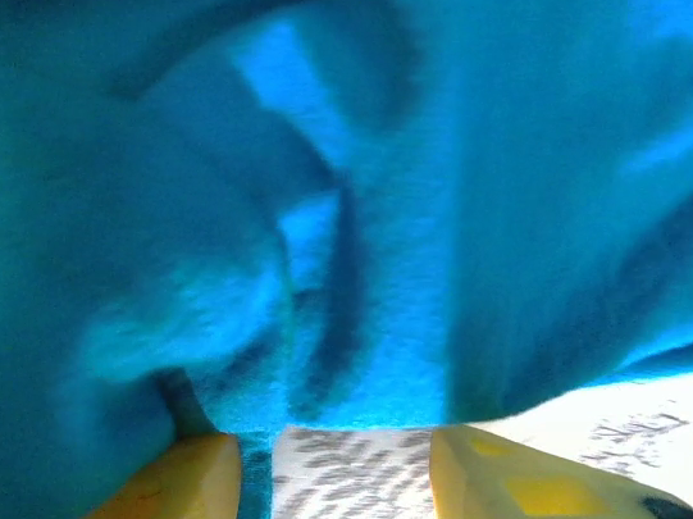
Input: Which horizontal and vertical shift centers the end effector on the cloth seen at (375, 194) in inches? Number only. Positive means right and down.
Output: (0.2, -1.9)
